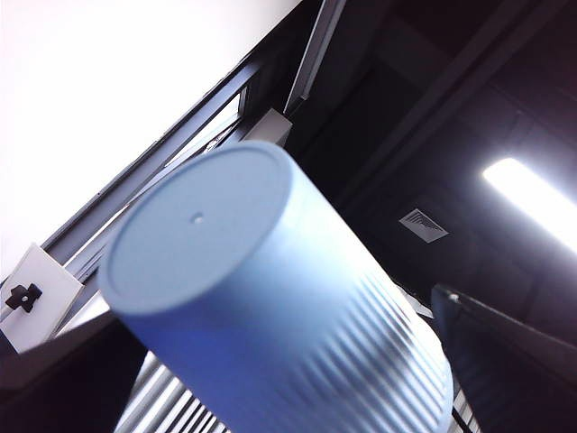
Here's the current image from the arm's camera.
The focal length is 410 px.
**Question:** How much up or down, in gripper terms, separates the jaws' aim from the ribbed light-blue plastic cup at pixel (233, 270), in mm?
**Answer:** Approximately 32 mm up.

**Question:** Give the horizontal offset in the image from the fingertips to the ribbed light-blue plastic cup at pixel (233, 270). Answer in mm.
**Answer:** Best guess: 13 mm left.

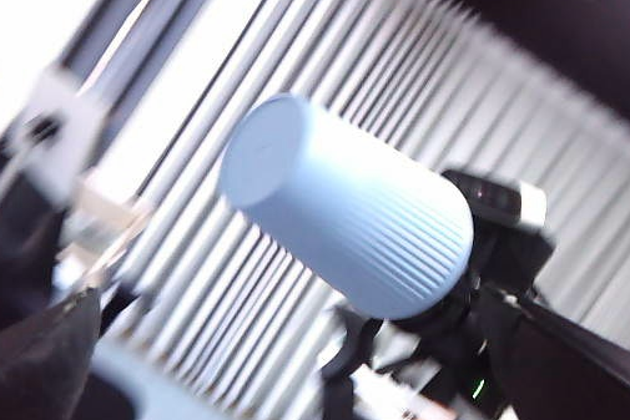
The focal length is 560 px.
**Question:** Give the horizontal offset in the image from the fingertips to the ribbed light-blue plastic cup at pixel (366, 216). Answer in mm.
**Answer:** Best guess: 43 mm right.

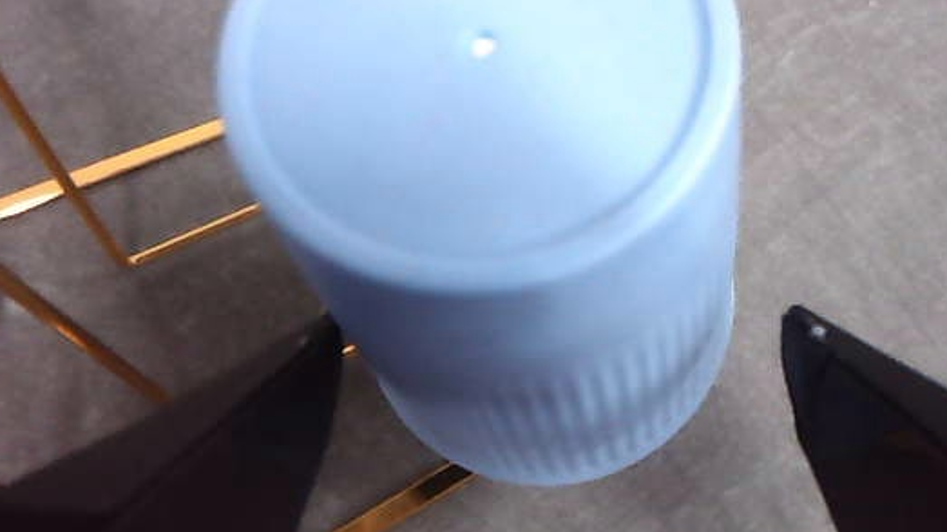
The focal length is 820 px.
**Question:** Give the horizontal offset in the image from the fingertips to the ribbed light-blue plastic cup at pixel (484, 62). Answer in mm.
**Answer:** Best guess: 8 mm left.

